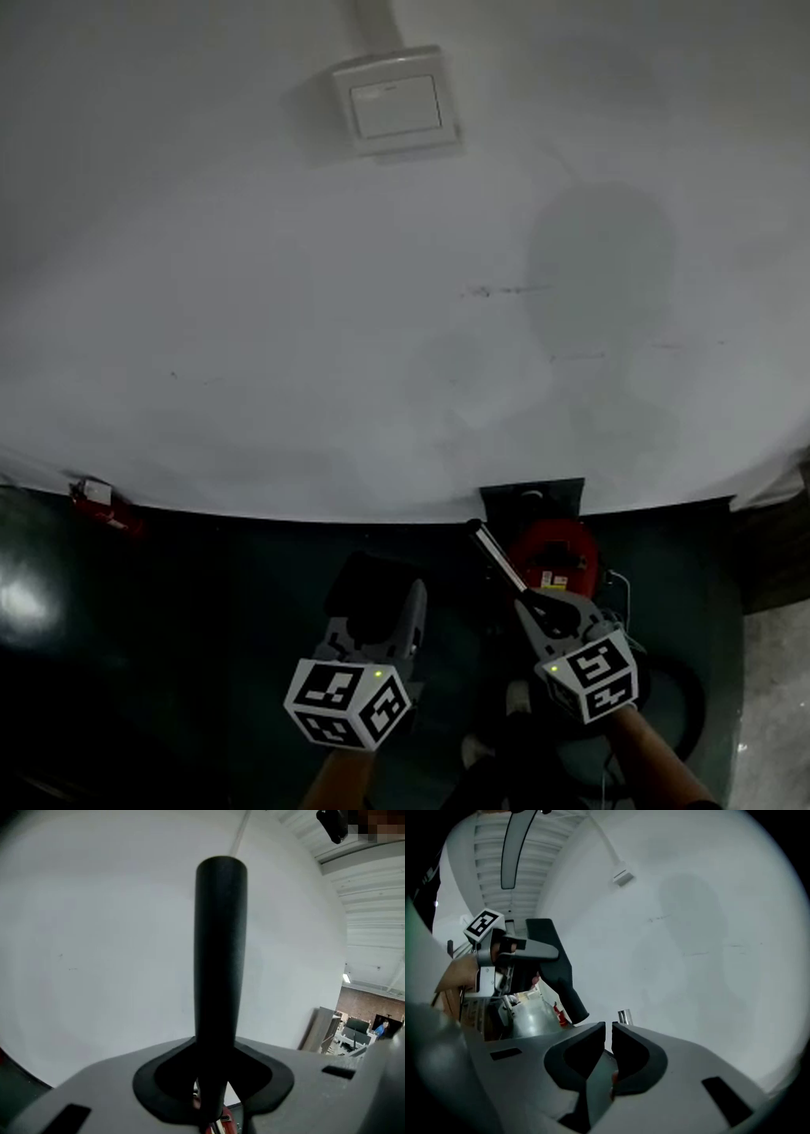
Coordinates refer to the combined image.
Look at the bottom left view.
What depth would a depth sensor at the camera report for point (144, 931) in inches? Digits only.
=> 13.8
Of point (262, 896) and point (133, 898), is the latter farther from the camera?
=> No
Report the depth value at point (273, 969). Measure in inches. Digits only.
=> 20.2
Need to know if point (317, 999) is further from the camera than point (183, 887).
=> Yes
